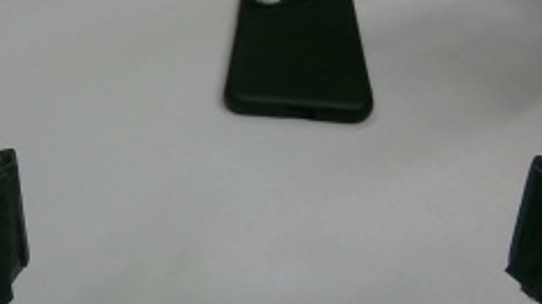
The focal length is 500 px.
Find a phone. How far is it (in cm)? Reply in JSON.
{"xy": [300, 49], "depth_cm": 28.8}
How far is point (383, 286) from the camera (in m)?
0.184
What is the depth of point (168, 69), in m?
0.288
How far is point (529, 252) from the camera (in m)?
0.087
